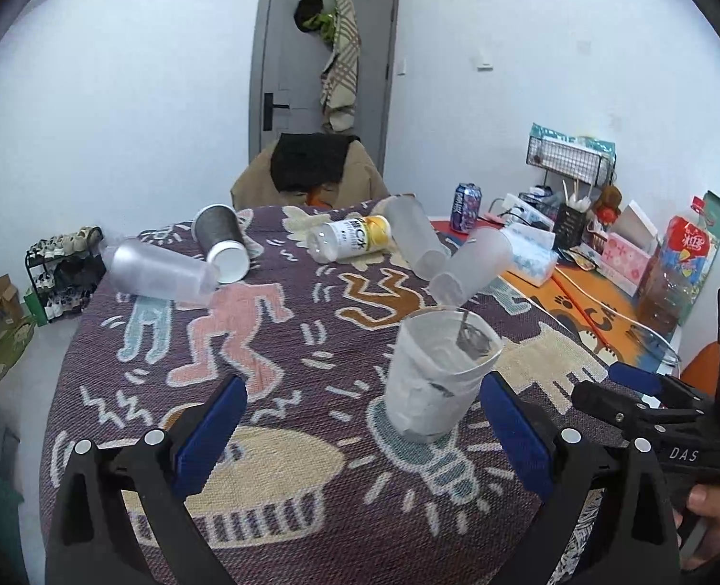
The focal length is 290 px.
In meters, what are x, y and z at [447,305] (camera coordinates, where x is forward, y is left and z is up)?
(0.388, -0.119, -0.018)

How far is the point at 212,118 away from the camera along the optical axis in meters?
1.304

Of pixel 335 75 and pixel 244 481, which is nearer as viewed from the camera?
pixel 244 481

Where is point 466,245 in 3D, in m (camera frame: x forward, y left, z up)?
(0.415, -0.159, 0.070)

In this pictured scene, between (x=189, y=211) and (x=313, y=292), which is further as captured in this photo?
(x=189, y=211)

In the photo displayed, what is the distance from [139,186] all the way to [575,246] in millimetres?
2079

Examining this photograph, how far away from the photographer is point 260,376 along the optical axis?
268 mm

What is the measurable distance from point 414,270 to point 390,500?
1.070 ft

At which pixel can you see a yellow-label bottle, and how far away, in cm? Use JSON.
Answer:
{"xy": [352, 238], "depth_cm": 45.4}

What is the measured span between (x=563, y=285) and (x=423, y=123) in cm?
131.0

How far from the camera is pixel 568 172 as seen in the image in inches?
24.69

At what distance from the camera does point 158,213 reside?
1.441 metres

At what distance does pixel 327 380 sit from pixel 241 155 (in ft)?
5.450

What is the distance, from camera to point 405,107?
1517 mm

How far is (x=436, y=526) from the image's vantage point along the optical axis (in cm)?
15.9

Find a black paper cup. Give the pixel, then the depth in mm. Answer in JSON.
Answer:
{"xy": [220, 243], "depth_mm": 373}

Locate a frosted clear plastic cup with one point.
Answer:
(436, 372)

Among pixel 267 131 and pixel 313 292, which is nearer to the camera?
pixel 313 292

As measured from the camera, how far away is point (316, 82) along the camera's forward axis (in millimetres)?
1420

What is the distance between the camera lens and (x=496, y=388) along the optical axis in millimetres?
99
